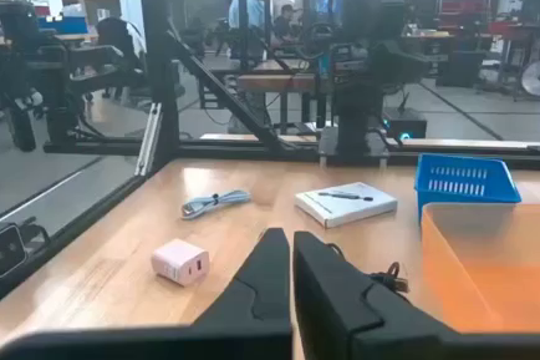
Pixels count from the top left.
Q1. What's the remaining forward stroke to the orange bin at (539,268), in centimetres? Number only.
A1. 26.4

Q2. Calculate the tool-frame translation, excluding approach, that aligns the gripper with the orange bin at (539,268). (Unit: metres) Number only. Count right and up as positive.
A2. [0.277, -0.172]

